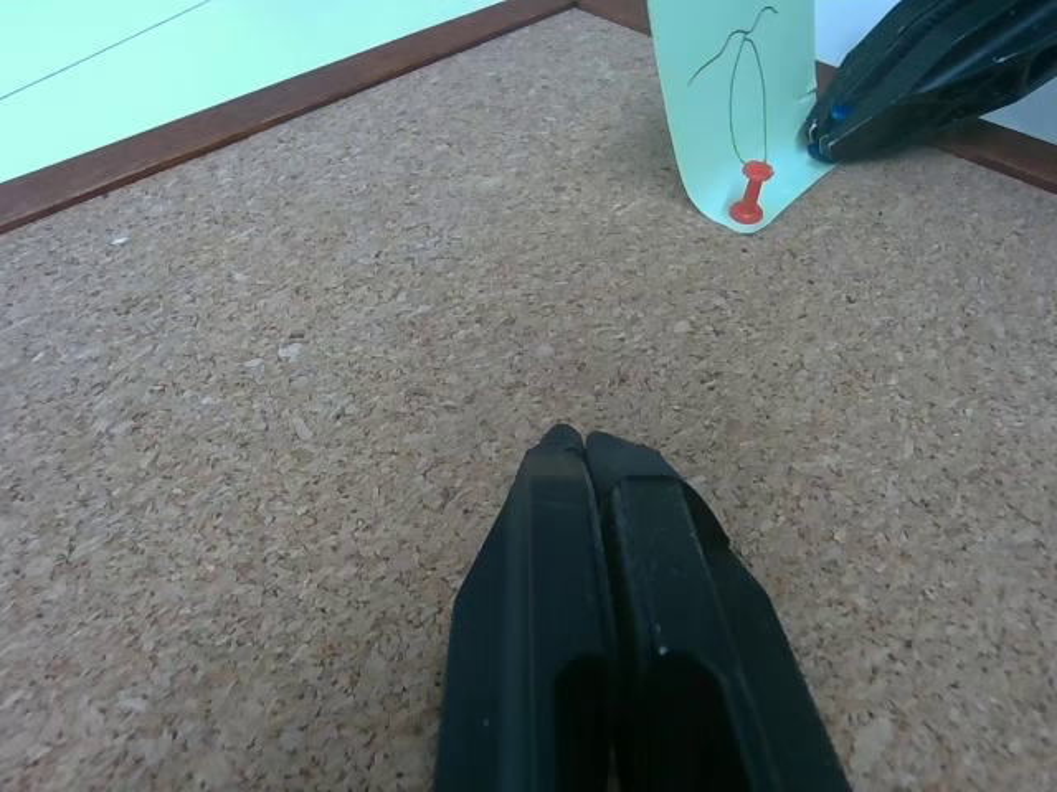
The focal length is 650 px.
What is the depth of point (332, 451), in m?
0.11
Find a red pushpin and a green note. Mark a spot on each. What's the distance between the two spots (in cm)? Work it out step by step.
Red pushpin: at (747, 210), depth ≈ 14.6 cm
Green note: at (735, 61), depth ≈ 14.3 cm
Difference across the image ≈ 3.3 cm
Depth difference = 14.6 - 14.3 = 0.3 cm
Distance = √(difference across the image² + depth difference²) = √(3.3² + 0.3²) = 3.3 cm
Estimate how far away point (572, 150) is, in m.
0.17
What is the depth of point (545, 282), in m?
0.14
